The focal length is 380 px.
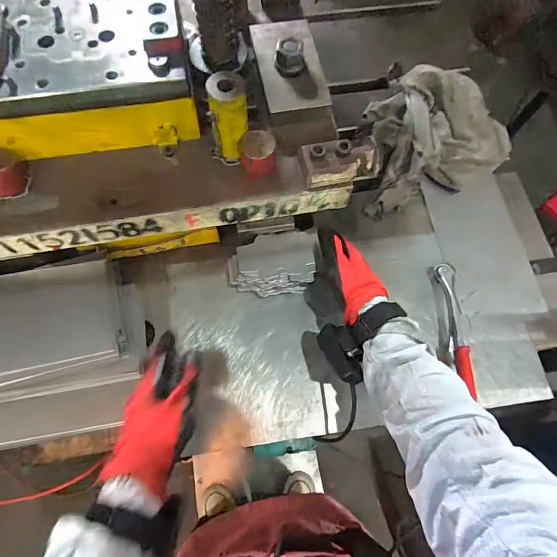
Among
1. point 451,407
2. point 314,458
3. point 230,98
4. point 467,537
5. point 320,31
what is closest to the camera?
point 467,537

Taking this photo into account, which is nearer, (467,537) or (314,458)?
(467,537)

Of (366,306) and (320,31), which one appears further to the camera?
(320,31)

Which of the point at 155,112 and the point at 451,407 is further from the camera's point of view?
the point at 155,112

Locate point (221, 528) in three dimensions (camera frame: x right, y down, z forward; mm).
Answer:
(-92, 405, 615)

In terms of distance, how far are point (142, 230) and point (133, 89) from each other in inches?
6.14

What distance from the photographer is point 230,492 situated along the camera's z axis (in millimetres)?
1188

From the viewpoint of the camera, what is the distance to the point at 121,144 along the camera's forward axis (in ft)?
1.497

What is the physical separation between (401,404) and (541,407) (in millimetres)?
1623

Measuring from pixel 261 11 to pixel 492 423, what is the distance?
0.615 m

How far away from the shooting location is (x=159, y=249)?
531 mm

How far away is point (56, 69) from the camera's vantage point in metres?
0.400

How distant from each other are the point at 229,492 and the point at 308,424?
869mm

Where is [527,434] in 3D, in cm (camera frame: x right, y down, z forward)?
(106.4, 66.8, 162.1)

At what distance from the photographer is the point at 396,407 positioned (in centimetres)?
36.1

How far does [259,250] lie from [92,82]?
0.866ft

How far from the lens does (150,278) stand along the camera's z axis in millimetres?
537

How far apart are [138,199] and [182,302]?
0.157 m

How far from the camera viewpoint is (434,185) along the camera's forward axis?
609 mm

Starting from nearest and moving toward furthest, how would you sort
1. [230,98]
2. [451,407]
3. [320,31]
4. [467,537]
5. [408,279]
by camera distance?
[467,537] → [451,407] → [230,98] → [408,279] → [320,31]

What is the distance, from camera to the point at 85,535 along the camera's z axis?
0.960 ft

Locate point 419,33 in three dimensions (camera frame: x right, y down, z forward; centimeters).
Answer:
(26.2, -45.5, 70.3)

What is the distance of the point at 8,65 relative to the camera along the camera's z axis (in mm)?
395
